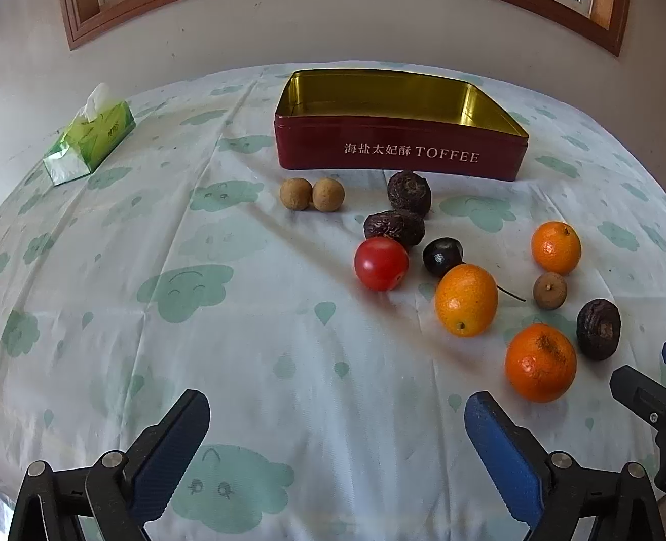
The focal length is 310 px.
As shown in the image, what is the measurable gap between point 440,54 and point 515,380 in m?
0.772

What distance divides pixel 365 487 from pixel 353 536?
0.98 inches

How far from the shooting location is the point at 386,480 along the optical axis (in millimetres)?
115

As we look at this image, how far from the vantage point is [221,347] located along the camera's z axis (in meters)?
0.161

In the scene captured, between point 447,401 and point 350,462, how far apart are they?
0.057 m

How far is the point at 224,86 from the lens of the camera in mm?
471

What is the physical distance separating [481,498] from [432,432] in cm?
4.4

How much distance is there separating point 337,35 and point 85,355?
0.763 meters

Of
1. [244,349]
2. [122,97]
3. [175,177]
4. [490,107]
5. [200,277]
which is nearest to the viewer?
[244,349]

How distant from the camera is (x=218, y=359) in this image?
15.6cm

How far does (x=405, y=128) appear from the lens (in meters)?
0.235

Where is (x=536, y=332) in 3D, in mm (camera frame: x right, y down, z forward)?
(104, 29, 132)

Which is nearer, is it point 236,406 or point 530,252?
point 236,406

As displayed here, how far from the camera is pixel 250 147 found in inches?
11.87

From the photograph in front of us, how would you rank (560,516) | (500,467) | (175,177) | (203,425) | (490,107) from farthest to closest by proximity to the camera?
(490,107) > (175,177) > (203,425) > (500,467) > (560,516)

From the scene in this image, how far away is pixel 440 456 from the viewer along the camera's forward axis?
121mm

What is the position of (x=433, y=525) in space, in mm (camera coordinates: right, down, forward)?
(45, 112, 99)

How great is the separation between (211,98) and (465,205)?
433 millimetres

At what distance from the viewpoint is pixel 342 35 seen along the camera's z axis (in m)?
0.581

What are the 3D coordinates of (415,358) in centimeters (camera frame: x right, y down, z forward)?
(4.3, 4.5, 15.4)

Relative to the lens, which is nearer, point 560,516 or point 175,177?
point 560,516

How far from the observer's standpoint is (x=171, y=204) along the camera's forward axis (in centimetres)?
24.7

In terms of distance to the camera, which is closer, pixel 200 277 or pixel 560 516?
pixel 560 516
